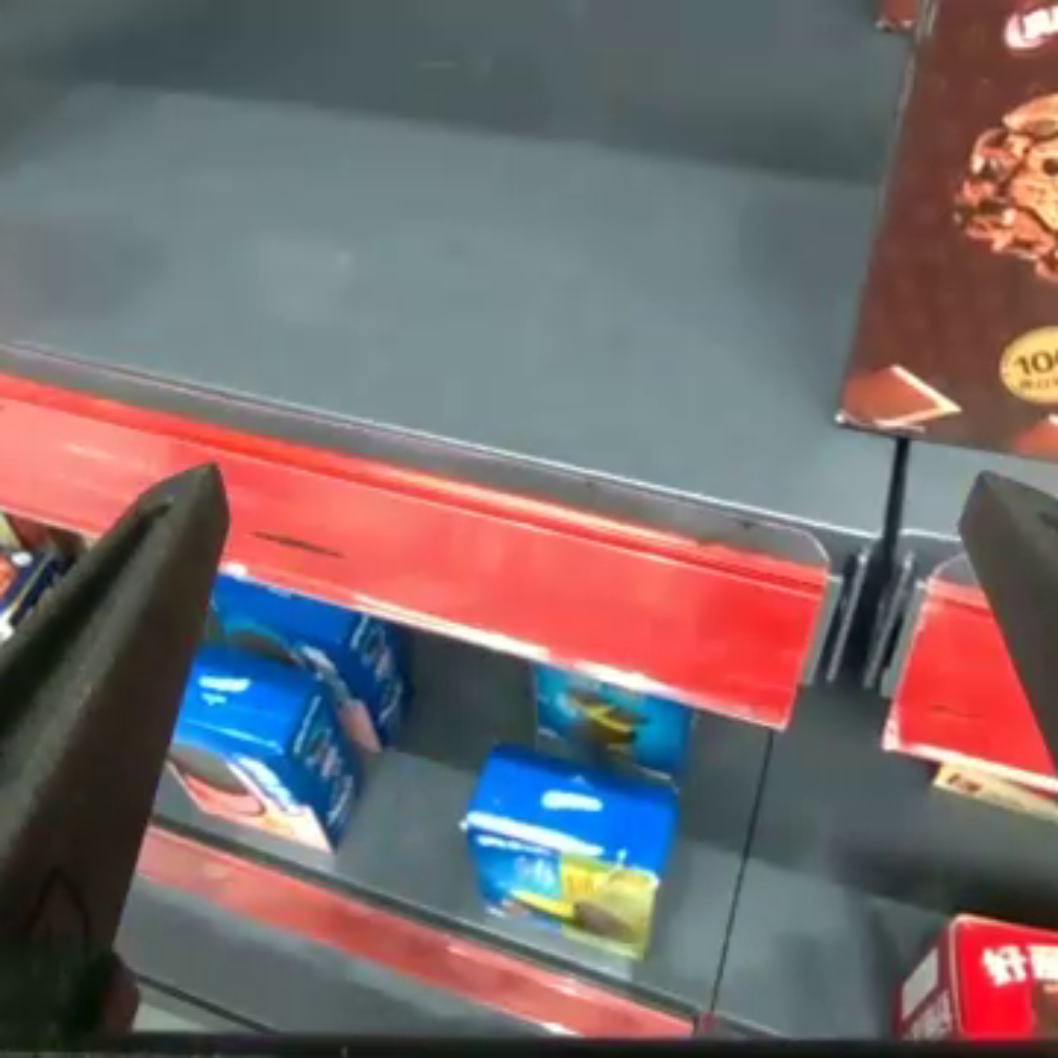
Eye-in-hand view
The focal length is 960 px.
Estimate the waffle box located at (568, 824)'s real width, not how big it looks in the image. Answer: 3.8 in
